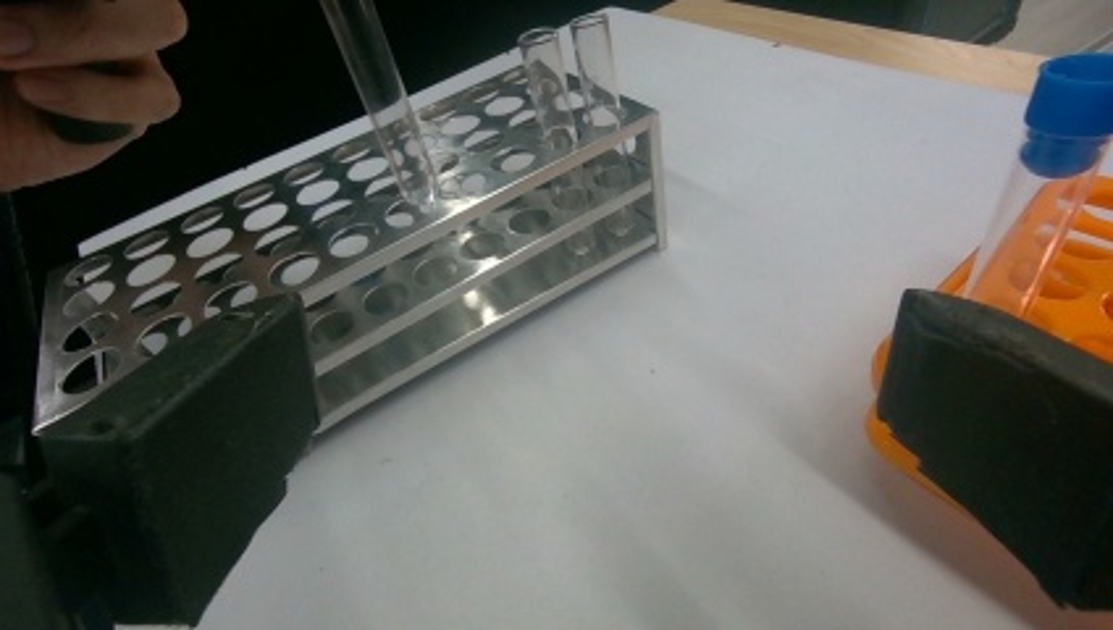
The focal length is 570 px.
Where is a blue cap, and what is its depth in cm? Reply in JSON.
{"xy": [1069, 116], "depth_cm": 10.6}
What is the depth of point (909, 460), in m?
0.169
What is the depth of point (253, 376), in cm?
7.1
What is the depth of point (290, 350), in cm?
7.8
